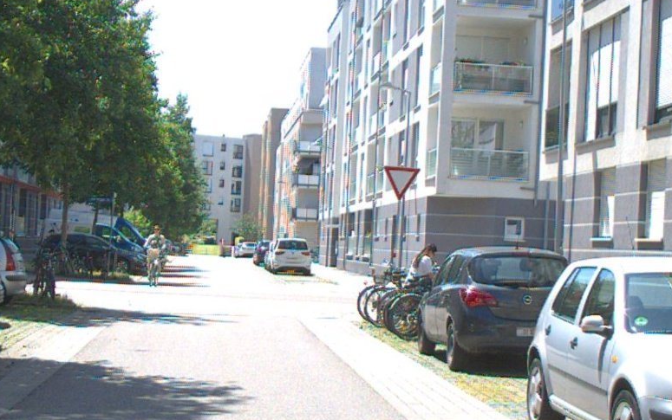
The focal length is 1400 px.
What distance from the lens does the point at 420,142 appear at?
51.8 meters

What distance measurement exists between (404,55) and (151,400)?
45.8 metres

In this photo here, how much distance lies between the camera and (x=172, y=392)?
537 inches

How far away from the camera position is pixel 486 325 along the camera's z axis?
1693 centimetres

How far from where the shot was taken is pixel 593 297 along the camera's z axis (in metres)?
10.9

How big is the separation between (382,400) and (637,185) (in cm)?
1323

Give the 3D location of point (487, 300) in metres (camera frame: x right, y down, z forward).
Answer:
(1.81, 1.03, 16.84)

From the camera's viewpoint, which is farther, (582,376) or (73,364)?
(73,364)

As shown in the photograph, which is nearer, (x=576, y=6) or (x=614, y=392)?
(x=614, y=392)

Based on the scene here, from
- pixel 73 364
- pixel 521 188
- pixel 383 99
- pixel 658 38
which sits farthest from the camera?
pixel 383 99

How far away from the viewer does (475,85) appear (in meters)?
48.2

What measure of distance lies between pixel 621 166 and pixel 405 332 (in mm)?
6465

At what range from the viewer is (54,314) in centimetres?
2537

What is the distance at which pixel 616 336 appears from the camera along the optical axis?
9.85 meters

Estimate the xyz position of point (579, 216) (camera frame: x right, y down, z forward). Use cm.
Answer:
(503, 14, 2932)

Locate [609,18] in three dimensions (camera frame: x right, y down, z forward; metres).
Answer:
(5.45, -3.64, 28.43)

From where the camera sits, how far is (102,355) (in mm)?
17586

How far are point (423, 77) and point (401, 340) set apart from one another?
3153 cm

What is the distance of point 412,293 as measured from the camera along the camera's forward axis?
73.4ft

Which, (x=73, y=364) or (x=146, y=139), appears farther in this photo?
(x=146, y=139)

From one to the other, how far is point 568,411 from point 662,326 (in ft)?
3.49

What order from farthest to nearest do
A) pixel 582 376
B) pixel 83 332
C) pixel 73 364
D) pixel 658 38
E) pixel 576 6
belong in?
pixel 576 6 → pixel 658 38 → pixel 83 332 → pixel 73 364 → pixel 582 376

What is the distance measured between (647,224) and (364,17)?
50.0 metres
